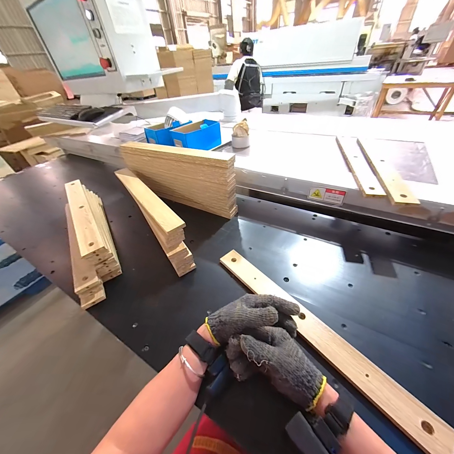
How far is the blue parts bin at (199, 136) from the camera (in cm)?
85.0
